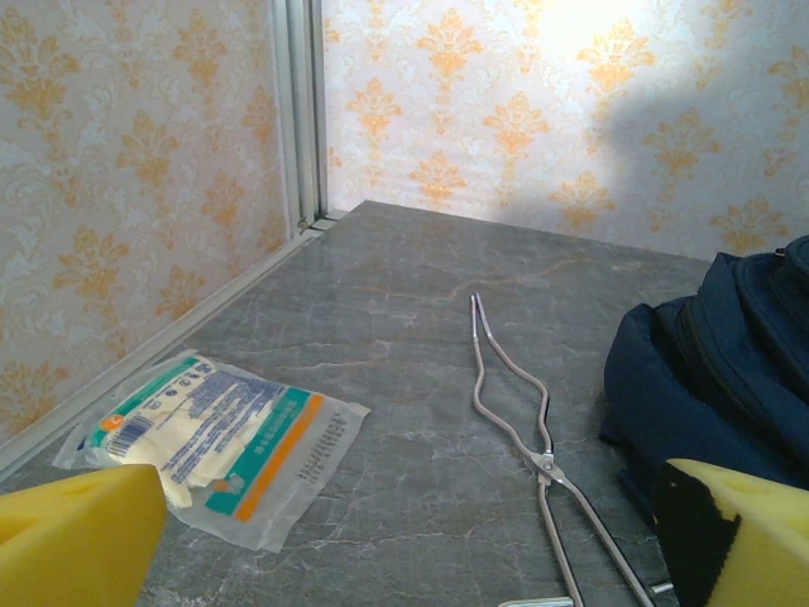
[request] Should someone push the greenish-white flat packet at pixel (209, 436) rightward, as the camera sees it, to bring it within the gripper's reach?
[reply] Yes
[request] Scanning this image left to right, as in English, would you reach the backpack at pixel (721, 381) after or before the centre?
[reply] After
